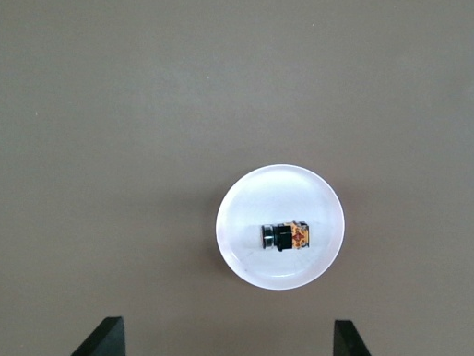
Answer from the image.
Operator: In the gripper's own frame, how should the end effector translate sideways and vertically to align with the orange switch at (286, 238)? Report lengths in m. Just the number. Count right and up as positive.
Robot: 0.056, -0.034
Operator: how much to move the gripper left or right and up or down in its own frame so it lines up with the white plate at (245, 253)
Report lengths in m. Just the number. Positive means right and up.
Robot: -0.001, -0.062
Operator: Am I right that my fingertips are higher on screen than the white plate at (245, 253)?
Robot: no
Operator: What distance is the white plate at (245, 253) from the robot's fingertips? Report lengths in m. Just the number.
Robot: 0.363
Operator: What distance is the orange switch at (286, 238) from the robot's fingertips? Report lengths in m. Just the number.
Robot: 0.340
